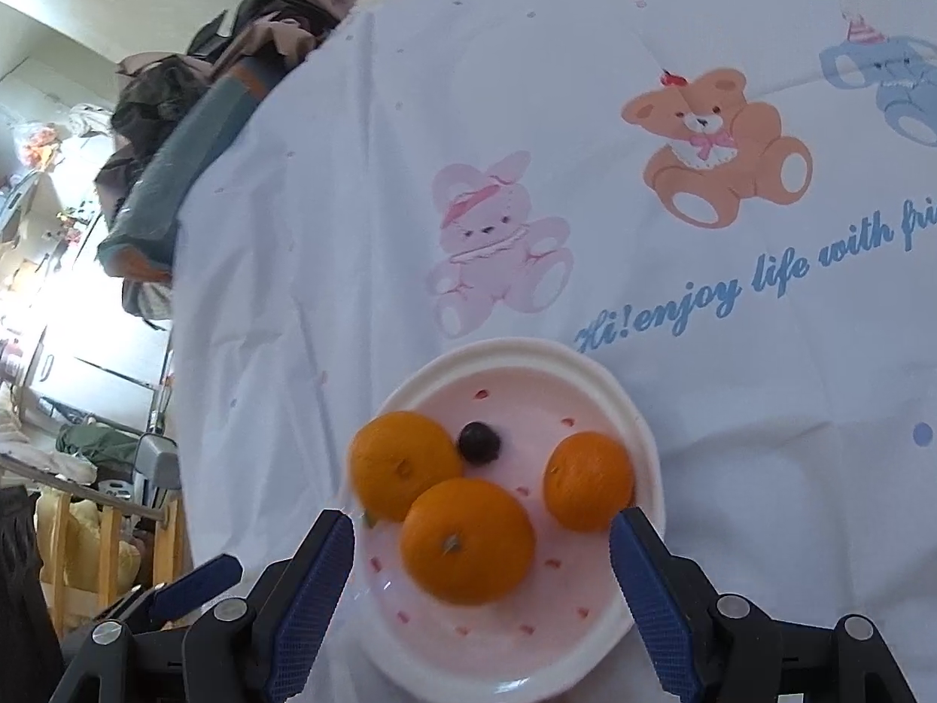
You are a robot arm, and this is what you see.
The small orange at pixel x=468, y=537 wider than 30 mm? yep
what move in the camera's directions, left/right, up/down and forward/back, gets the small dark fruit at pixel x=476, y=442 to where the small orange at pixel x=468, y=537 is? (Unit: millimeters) 3 mm left, 35 mm down, 61 mm back
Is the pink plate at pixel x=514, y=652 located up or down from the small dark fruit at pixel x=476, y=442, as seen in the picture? down
